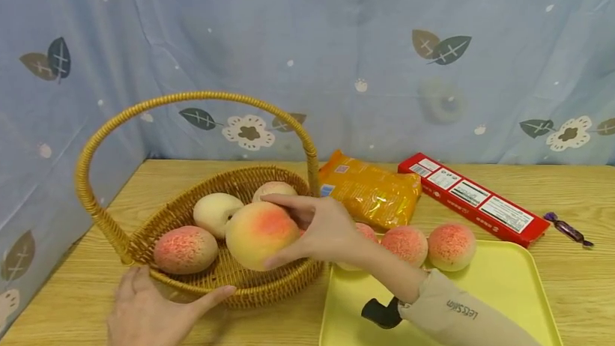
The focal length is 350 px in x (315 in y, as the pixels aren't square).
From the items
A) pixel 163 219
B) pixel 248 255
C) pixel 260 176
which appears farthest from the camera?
pixel 260 176

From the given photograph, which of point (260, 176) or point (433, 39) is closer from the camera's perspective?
point (433, 39)

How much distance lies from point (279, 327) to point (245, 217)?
191 mm

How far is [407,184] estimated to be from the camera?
58.9 cm

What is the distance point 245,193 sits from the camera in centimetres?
62.6

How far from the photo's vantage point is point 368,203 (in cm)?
57.4

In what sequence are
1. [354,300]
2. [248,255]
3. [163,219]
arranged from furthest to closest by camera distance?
1. [163,219]
2. [354,300]
3. [248,255]

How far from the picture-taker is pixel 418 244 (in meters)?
0.458

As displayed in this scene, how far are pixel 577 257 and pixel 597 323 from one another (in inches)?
4.67

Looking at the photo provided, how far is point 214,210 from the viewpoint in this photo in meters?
0.533

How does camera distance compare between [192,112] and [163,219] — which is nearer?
[163,219]

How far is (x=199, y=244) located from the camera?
1.621ft

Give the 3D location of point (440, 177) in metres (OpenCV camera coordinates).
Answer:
(0.241, 0.008, 0.607)

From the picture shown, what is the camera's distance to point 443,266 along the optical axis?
458mm

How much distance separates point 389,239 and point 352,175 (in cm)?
17.9

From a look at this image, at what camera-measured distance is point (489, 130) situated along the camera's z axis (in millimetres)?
611

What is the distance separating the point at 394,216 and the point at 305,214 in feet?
0.669

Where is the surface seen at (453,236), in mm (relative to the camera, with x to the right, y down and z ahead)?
(201, 96, 453)

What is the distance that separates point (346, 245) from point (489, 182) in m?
0.428

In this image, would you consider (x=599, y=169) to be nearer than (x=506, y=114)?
No

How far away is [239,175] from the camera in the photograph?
602mm

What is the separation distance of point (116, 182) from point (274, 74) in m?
0.355

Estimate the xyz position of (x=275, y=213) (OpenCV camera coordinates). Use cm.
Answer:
(-3.3, 4.8, 38.6)
